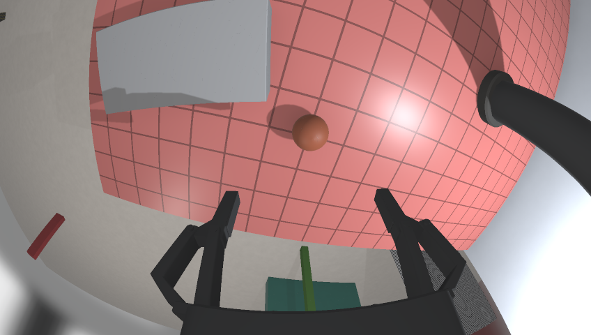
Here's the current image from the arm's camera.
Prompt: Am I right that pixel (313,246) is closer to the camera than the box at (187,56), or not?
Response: no

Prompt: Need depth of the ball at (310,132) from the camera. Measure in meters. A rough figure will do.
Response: roughly 0.21 meters

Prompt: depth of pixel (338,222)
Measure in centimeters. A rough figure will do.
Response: roughly 33 centimeters

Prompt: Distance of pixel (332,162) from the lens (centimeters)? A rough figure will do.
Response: roughly 28 centimeters

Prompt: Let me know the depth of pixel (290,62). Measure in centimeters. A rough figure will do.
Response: roughly 21 centimeters

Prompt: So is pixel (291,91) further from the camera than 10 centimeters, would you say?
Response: yes

